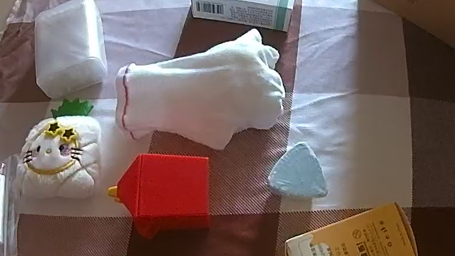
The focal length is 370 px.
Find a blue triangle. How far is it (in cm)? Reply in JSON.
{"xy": [298, 172], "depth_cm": 25.7}
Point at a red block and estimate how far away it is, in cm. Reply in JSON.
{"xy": [168, 194], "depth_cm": 22.0}
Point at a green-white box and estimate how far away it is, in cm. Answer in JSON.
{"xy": [245, 1], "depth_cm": 29.4}
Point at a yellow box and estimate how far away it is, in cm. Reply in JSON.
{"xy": [352, 254], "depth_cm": 21.8}
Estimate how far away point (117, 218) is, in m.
0.264
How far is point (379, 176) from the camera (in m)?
0.284
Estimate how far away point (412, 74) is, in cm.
31.6
